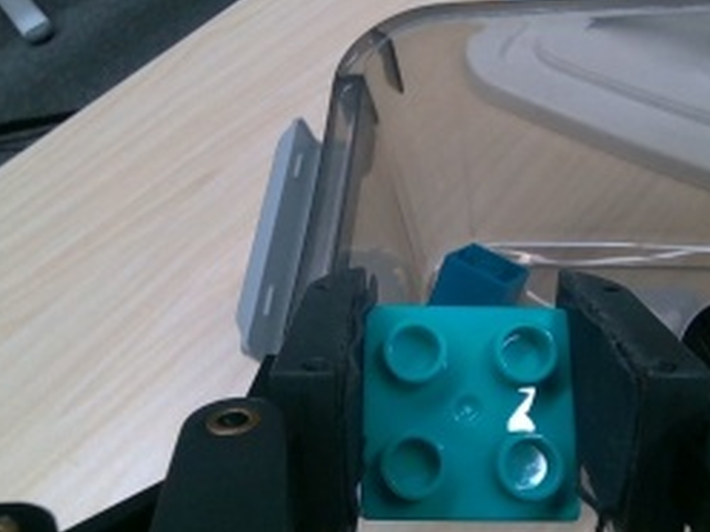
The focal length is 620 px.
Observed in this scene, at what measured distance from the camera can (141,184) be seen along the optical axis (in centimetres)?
38.3

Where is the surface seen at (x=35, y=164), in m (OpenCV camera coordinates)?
(-0.199, -0.063, 0.410)

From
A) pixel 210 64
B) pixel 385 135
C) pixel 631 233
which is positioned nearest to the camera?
pixel 385 135

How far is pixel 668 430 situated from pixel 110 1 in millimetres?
1795

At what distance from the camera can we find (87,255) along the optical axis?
1.189ft

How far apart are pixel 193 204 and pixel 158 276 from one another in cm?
4.8

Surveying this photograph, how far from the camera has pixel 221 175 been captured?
0.38 metres

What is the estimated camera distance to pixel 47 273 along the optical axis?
1.186 ft

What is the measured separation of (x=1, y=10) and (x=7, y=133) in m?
0.44

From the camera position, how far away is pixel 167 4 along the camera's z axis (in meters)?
1.56

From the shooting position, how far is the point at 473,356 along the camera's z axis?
0.10 meters

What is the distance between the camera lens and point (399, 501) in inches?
3.60

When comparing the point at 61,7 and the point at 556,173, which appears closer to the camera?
the point at 556,173

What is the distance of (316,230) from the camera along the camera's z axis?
182mm

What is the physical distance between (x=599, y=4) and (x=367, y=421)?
176mm

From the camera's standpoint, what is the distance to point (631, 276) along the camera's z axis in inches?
11.42

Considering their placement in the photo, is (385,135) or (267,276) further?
(385,135)

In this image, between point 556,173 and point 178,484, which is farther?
point 556,173

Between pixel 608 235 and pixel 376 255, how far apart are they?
0.483 feet

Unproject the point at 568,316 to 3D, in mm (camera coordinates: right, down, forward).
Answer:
(36, 8, 101)

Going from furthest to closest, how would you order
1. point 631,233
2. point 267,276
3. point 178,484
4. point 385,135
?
point 631,233, point 385,135, point 267,276, point 178,484

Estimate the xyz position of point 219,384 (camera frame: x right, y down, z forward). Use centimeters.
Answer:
(-6.5, 5.8, 30.5)

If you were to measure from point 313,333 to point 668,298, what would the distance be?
0.25 metres
